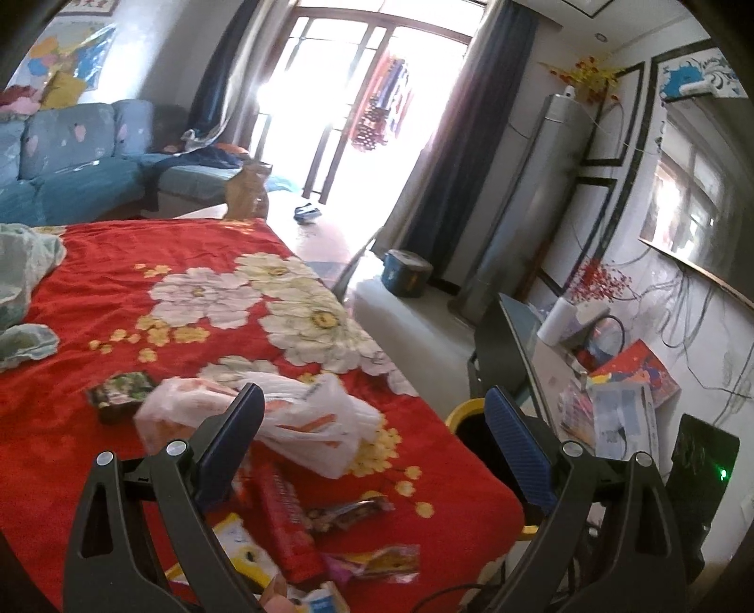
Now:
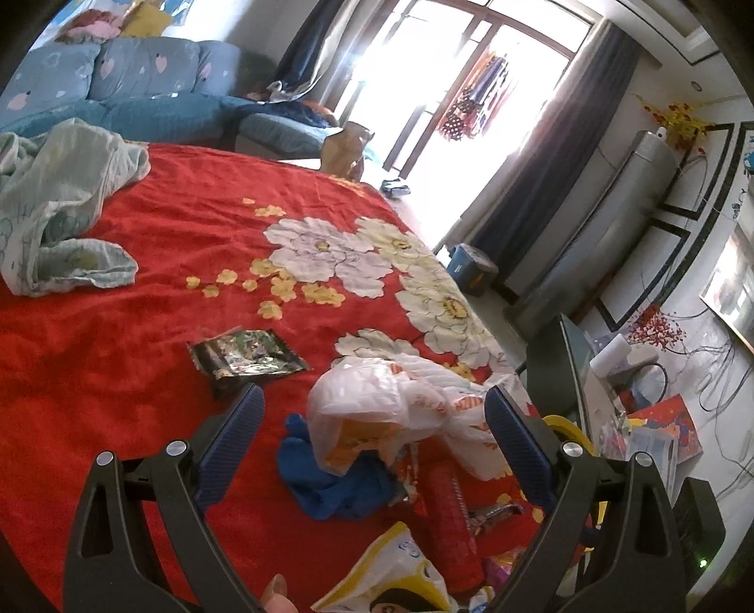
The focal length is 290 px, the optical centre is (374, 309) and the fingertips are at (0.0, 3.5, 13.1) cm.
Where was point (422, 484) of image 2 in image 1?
[253, 481]
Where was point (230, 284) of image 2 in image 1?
[120, 340]
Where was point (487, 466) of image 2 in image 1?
[334, 464]
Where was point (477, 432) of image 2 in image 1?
[288, 432]
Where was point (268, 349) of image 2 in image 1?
[139, 385]
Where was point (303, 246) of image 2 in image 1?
[180, 296]
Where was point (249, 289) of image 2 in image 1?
[133, 341]
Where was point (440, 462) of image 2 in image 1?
[264, 462]
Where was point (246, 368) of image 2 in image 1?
[121, 400]
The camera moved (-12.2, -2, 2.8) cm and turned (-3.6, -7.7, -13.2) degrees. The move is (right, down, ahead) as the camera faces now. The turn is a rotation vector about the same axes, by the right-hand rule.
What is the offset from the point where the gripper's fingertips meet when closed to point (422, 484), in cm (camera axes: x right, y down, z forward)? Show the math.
Same point in image 1: (253, 481)
Lens distortion: too large to triangulate
Estimated depth ≈ 16.0 cm
Right of the camera ≈ 3.0 cm
Down from the camera ≈ 11.2 cm
From the fingertips = (right, down, depth) - fingertips = (3.0, 11.2, 16.0) - (0.0, 3.5, 13.1) = (3.0, 7.7, 2.9) cm
Between the fingers? no
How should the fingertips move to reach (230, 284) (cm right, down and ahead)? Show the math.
Same point in image 1: (120, 340)
Lens distortion: too large to triangulate
Estimated depth ≈ 23.6 cm
Right of the camera ≈ -12.9 cm
Down from the camera ≈ -2.2 cm
From the fingertips = (right, down, depth) - fingertips = (-12.9, -2.2, 23.6) - (0.0, 3.5, 13.1) = (-12.9, -5.7, 10.5) cm
Between the fingers? no
